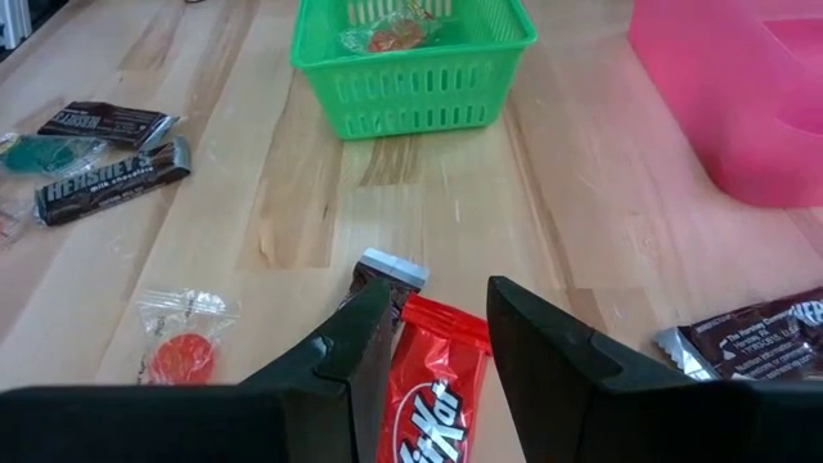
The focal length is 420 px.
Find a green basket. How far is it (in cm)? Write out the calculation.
Location: (412, 77)
Opposite edges: (300, 70), (515, 70)
Span in the image = 515 - 300 = 215 px
Actual span ~ 10.0 cm
Distance = focal length * actual span / span in the image = 420 * 10.0 / 215 = 19.5 cm
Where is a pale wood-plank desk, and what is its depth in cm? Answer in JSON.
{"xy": [553, 220], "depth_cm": 19.3}
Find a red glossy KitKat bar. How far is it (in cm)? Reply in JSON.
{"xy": [427, 394], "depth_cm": 13.6}
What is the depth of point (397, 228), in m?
0.196
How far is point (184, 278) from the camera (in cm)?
18.5
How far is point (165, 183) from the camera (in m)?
0.222
